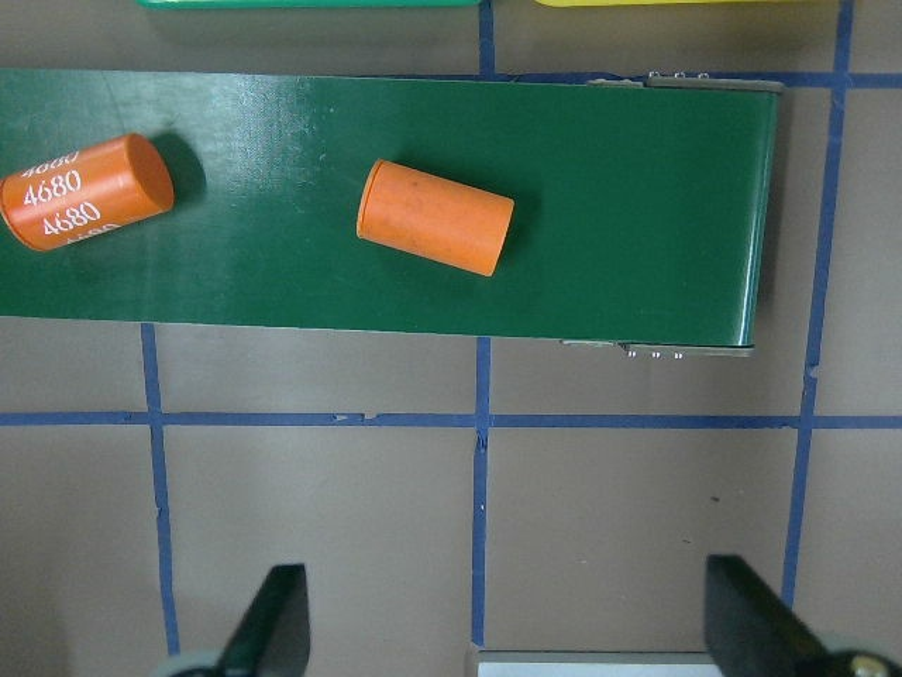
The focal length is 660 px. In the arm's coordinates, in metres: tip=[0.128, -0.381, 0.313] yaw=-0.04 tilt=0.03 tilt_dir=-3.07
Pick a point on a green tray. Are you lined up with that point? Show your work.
Green tray: at (637, 184)
Going straight down, the gripper lands at: (482, 367)
Gap right in the picture ≈ 0.092 m
Gap up in the picture ≈ 0.120 m
Picture right, in the arm's axes = (cos(yaw), sin(yaw)) = (cos(-0.04), sin(-0.04)) = (0.999, -0.040)
Picture up, in the arm's axes = (-sin(yaw), cos(yaw)) = (0.040, 0.999)
Move = gap right × picture right + gap up × picture up = 0.092 × (0.999, -0.040) + 0.120 × (0.040, 0.999) = (0.097, 0.116) m
Target = tip + move = (0.128, -0.381) + (0.097, 0.116) = (0.225, -0.265) m
Length of the move = √(0.097² + 0.116²) = 0.151 m
Lined up (within 0.02 m)? 0.151 ≥ 0.02, so no
